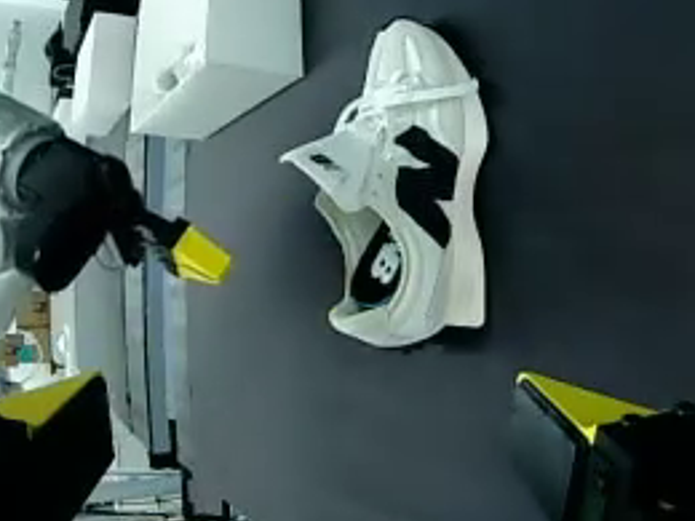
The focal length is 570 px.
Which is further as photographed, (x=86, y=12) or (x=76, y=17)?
(x=76, y=17)

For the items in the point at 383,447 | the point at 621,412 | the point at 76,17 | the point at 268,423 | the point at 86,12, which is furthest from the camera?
the point at 76,17

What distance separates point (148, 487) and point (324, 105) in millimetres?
2075

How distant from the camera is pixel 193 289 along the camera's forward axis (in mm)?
1056

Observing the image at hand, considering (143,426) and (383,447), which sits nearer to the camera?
(383,447)

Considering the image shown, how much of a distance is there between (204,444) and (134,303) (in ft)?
1.990

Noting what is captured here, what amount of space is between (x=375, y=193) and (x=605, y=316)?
195mm

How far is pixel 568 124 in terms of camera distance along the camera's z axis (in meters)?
0.391

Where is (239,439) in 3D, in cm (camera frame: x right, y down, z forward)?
(-17.4, 30.1, 88.8)

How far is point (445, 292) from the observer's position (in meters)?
0.452

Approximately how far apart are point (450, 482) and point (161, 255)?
332 mm

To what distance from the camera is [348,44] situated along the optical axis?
620mm

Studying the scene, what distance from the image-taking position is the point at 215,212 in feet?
3.147

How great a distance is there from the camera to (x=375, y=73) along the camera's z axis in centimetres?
48.3

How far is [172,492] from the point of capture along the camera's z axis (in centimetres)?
219.6

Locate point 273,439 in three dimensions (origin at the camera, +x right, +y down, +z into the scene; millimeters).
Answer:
(-103, 263, 784)

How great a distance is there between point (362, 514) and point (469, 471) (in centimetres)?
19.1

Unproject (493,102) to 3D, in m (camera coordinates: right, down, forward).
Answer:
(0.125, -0.131, 0.451)

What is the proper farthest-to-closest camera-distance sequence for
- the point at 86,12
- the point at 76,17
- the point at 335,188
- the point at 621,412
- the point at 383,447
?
the point at 76,17 > the point at 86,12 > the point at 383,447 > the point at 335,188 > the point at 621,412

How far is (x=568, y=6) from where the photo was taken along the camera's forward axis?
0.378 meters

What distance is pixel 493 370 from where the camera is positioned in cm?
45.9

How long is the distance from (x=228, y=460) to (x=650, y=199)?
82.2 cm

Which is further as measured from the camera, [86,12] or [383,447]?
[86,12]
